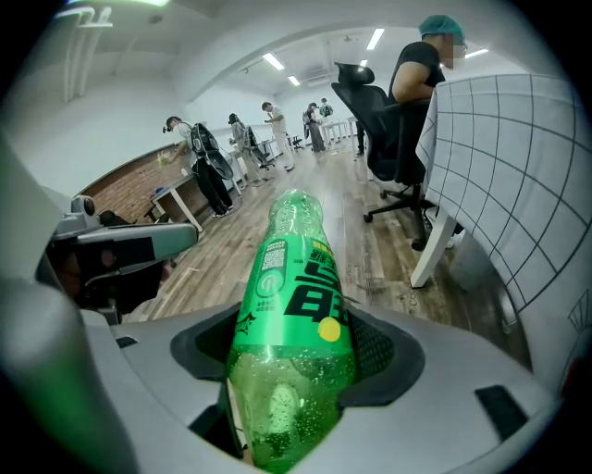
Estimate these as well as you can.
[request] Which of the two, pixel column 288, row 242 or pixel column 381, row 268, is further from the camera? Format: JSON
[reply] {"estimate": "pixel column 381, row 268"}
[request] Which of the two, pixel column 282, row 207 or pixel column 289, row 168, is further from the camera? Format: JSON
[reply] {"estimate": "pixel column 289, row 168"}
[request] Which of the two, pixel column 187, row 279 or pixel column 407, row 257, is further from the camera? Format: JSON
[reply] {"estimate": "pixel column 187, row 279"}
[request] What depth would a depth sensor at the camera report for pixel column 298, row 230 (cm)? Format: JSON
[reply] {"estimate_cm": 10.7}
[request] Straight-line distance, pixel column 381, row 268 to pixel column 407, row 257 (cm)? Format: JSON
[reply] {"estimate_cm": 16.9}
